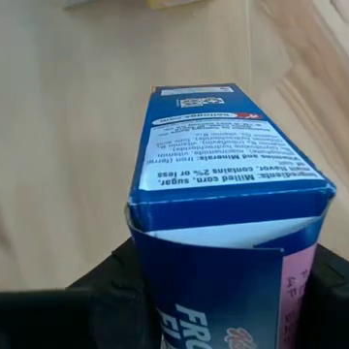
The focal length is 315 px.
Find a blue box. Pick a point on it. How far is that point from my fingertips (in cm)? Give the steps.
Where the fingertips would meet: at (218, 228), depth ≈ 10.9 cm
Blue box: at (229, 207), depth ≈ 6.0 cm
Forward = object depth - fingertip depth = 6.0 - 10.9 = -4.9 cm
Right of the fingertips ≈ -0.3 cm
Down from the fingertips ≈ -1.2 cm
Total distance = √(forward² + right² + down²) = √((-4.9)² + (-0.3)² + (-1.2)²) = 5.1 cm
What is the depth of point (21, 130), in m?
0.220
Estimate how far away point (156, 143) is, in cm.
8.1
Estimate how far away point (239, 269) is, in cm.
6.2
